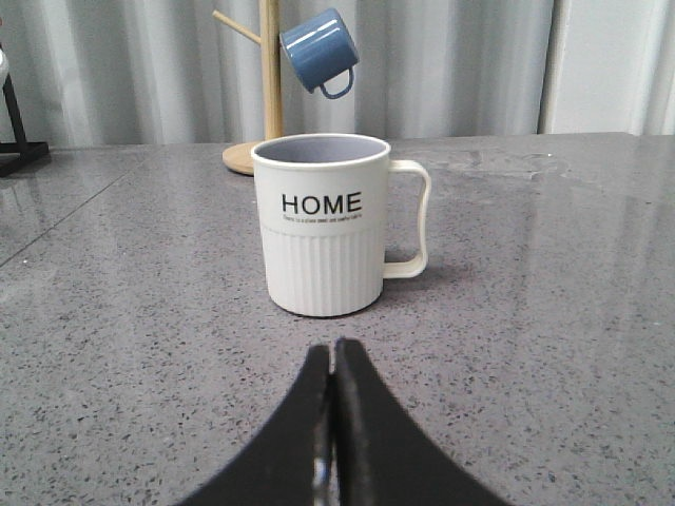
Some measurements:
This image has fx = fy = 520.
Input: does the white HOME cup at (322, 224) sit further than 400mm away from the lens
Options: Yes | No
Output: No
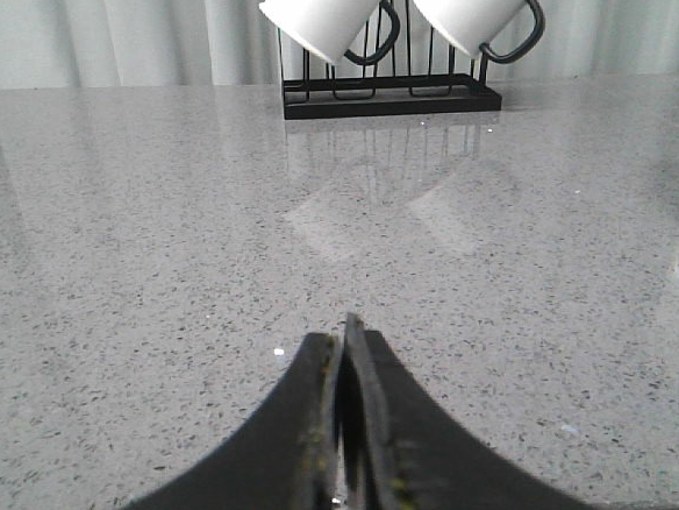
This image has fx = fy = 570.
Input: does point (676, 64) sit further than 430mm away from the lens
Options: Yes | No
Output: Yes
